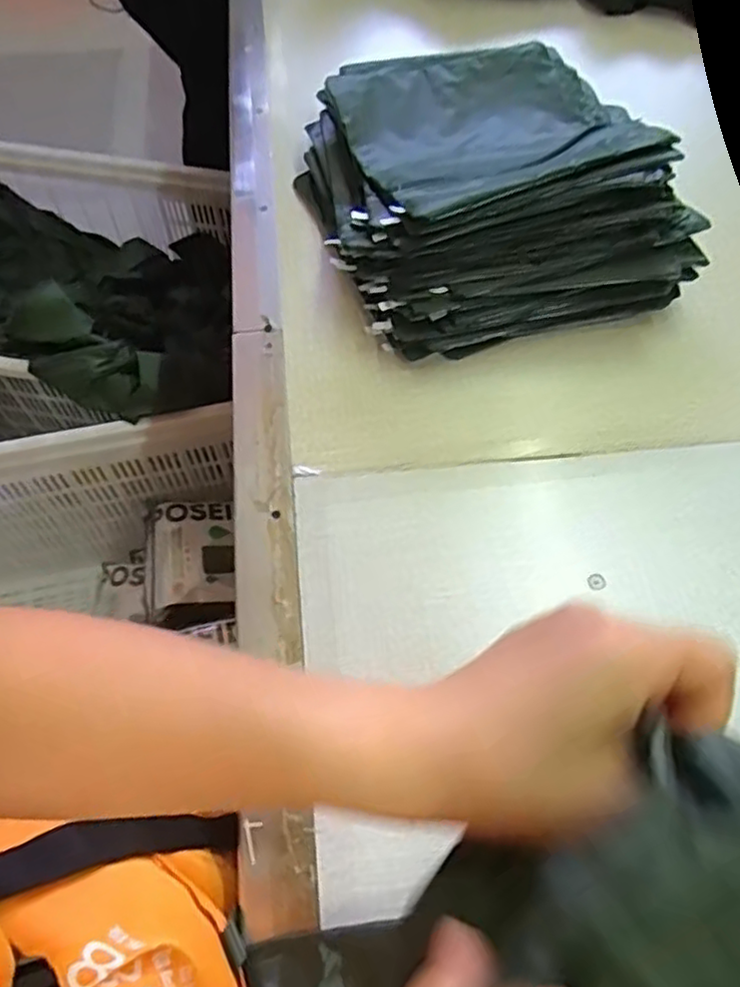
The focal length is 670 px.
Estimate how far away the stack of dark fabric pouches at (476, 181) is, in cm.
69.5
